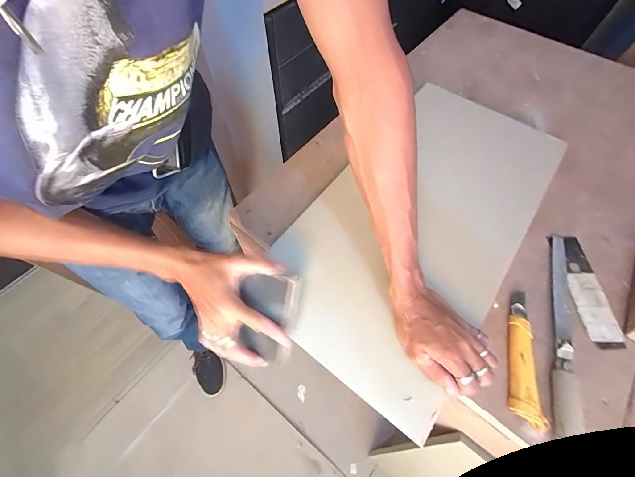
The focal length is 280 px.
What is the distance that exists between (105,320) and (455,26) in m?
1.592

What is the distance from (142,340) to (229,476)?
0.582 m

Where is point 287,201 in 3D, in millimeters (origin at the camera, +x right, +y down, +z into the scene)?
(-54, -67, 514)

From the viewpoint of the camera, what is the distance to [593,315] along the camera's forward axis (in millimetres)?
416

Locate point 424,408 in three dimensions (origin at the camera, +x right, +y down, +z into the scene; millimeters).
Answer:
(128, 204, 338)

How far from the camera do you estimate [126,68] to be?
0.626 ft

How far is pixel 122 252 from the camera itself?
1.078ft

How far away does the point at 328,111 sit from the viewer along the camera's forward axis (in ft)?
3.789

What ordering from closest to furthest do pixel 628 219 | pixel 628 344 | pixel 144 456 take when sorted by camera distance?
1. pixel 628 344
2. pixel 628 219
3. pixel 144 456

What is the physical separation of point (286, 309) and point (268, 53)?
73.5 cm

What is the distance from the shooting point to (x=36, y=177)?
19.2 centimetres

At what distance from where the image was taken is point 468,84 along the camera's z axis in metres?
0.688

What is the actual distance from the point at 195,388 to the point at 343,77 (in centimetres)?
115.3

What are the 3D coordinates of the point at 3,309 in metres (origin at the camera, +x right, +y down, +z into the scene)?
(-1.309, 0.297, 1.177)

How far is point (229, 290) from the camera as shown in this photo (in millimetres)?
350

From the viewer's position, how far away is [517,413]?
13.73 inches

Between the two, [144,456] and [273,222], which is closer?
[273,222]

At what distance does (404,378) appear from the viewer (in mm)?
351

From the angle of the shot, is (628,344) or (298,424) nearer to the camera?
(628,344)

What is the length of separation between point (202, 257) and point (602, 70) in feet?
3.867

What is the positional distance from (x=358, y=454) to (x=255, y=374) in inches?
17.38

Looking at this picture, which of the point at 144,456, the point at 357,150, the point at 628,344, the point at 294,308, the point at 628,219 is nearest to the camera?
the point at 357,150

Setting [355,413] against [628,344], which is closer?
[628,344]
